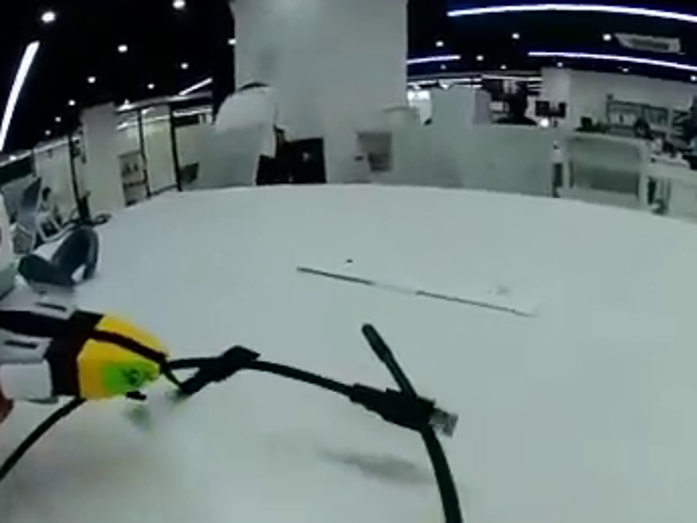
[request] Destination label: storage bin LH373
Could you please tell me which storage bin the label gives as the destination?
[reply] The label gives storage bin LH373 as the destination.
[request] How much greater is the camera distance to the spot at <122, 198> than to the spot at <659, 493>? I need it in centimeters. A rough figure will do.
[reply] 572
[request] Say which is nearer to the lens: the spot at <411, 289> or the spot at <693, 87>.
[reply] spot at <411, 289>
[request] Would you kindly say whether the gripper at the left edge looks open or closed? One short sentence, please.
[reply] The gripper appears to be closed around a black cable.
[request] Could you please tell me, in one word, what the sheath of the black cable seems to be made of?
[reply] Plastic
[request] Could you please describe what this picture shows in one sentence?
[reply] A yellow, black and white gripper at the left holds a black cable with a connector above a large white table, with a bright office-like space in the background.
